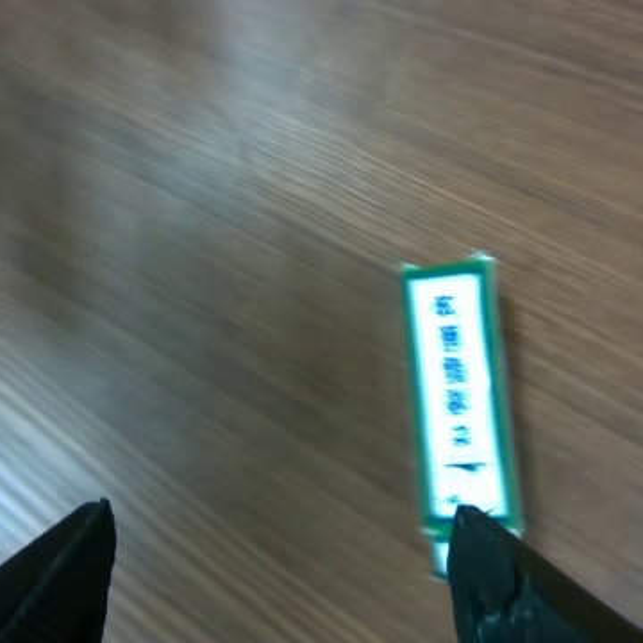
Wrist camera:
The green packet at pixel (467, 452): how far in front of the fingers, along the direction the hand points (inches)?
approx. 3.6 inches
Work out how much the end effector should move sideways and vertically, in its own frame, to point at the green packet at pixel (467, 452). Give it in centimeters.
6.4 centimeters right, 5.4 centimeters down
